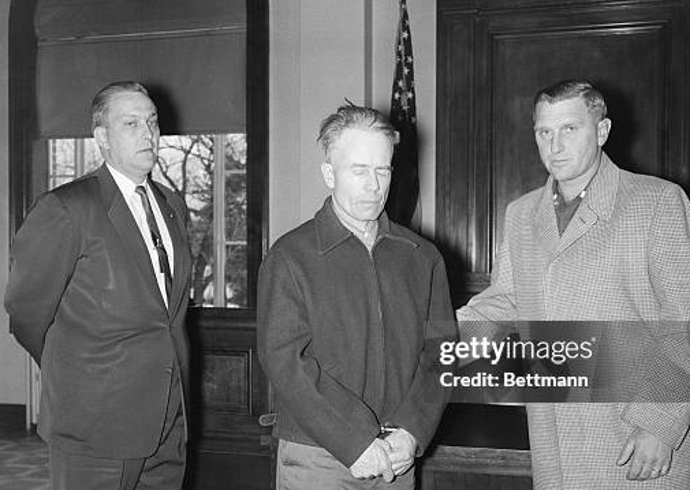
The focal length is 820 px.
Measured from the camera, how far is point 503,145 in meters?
5.03

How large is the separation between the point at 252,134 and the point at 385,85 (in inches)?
35.5

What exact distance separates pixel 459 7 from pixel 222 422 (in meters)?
2.84

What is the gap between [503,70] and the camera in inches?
198

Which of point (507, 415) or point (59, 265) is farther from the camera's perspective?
point (507, 415)

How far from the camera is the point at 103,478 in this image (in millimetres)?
2197

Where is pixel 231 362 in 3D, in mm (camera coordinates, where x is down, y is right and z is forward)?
(595, -574, 4159)

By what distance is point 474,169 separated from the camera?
199 inches

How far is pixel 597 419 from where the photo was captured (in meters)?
1.83

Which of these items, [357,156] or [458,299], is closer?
[357,156]

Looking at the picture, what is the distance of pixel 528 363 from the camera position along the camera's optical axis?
2035mm

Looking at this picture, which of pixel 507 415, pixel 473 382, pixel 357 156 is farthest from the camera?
pixel 507 415

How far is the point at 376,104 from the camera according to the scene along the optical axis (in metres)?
5.12

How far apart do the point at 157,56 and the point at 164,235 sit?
3843mm

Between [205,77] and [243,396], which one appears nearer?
[243,396]

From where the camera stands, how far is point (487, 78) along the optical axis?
5.04 meters

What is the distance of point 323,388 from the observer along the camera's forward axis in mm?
1694

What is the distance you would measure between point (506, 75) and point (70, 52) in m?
3.23

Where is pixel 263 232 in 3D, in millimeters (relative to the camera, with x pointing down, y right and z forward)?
(-72, -480, 4833)

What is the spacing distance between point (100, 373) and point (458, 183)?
10.6 ft

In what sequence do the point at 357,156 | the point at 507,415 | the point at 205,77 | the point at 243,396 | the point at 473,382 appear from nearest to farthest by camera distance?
the point at 357,156
the point at 473,382
the point at 507,415
the point at 243,396
the point at 205,77

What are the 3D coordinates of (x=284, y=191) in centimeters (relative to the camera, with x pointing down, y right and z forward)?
(-31, -35, 479)

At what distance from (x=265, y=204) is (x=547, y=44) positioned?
1.93 meters
